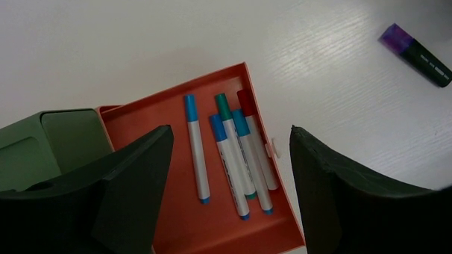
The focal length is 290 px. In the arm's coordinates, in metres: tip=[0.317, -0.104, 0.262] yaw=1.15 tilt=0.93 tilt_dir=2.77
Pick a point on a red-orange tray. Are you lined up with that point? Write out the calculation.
Red-orange tray: pixel (203, 239)
Where the gripper would land if lowered vertically: (245, 121)
Offset right in the image ≈ -0.050 m
Offset up in the image ≈ -0.132 m
Image right, in the arm's axes = (cos(yaw), sin(yaw)) = (cos(1.15), sin(1.15)) = (0.408, 0.913)
Image up, in the arm's axes = (-sin(yaw), cos(yaw)) = (-0.913, 0.408)
Move = offset right × image right + offset up × image up = -0.050 × (0.408, 0.913) + (-0.132) × (-0.913, 0.408) = (0.100, -0.100) m
New position = tip + move = (0.317, -0.104) + (0.100, -0.100) = (0.417, -0.204) m
Length of the move = √(0.100² + (-0.100)²) = 0.141 m
Lined up (within 0.02 m)? 0.141 ≥ 0.02, so no
